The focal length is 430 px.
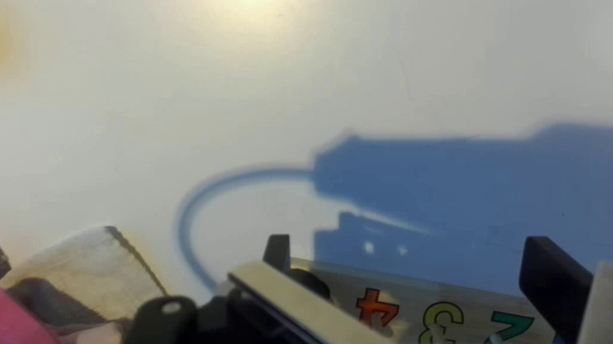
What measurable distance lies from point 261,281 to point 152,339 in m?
0.03

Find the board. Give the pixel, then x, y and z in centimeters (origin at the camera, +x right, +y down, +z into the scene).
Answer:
(412, 293), at (7.1, 8.2, 28.5)

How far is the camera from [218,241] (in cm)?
29.2

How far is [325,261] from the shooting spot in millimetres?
289

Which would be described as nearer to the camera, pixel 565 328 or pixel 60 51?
pixel 565 328

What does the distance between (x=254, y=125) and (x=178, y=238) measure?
0.09 metres

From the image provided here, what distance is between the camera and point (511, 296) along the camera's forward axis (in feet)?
0.94

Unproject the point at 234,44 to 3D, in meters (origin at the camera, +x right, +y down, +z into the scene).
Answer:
(-0.042, -0.074, 0.260)

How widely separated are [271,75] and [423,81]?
90mm

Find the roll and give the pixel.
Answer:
(313, 283)

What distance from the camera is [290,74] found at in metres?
0.26

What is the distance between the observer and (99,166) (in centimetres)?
28.5

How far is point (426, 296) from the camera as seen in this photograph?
28.4 cm

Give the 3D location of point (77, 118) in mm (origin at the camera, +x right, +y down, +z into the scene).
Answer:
(-142, -33, 279)

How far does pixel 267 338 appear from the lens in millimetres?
98

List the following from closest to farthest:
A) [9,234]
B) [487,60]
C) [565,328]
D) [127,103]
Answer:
[565,328]
[487,60]
[127,103]
[9,234]

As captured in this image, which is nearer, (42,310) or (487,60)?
(487,60)

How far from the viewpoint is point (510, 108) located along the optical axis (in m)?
0.26

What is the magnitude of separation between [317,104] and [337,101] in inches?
0.48
